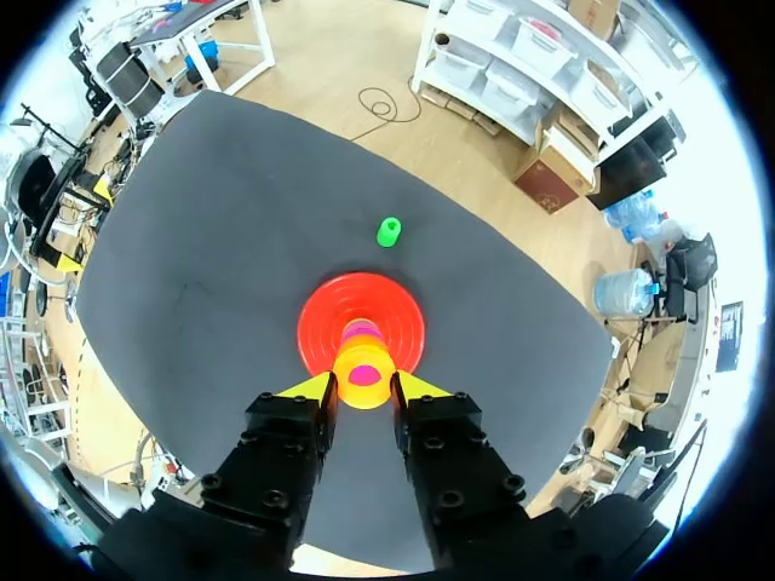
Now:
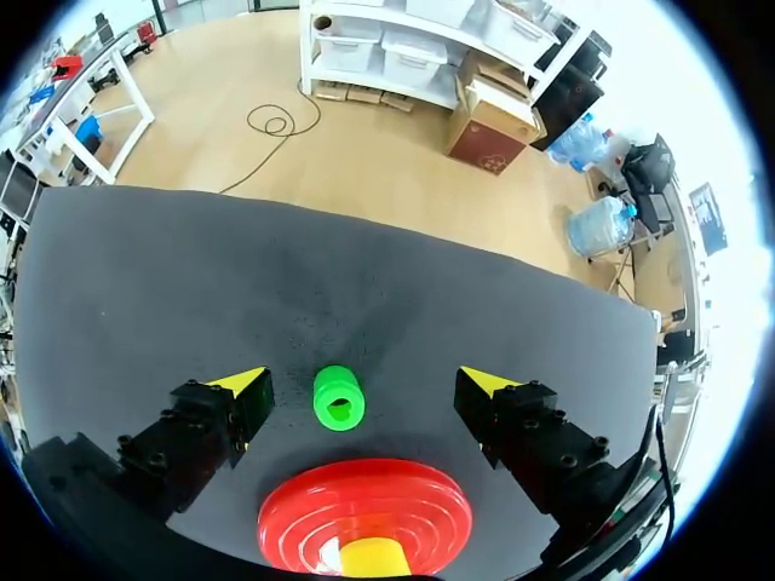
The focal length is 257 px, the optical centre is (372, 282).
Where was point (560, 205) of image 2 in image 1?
[596, 262]
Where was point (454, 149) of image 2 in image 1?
[520, 179]
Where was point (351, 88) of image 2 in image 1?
[452, 100]
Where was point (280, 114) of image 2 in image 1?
[387, 100]
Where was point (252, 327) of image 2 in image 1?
[360, 203]
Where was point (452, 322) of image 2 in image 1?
[447, 237]
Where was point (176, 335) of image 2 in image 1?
[319, 195]
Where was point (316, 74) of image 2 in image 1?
[426, 78]
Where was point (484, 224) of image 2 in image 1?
[523, 248]
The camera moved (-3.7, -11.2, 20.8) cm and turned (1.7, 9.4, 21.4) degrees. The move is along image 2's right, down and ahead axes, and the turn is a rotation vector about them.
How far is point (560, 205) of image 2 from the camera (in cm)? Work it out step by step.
Same point in image 1: (596, 262)
Lens distortion: too large to triangulate
Estimated depth ≈ 122.1 cm
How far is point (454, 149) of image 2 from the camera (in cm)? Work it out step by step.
Same point in image 1: (520, 179)
Lens distortion: too large to triangulate
Estimated depth ≈ 106.8 cm
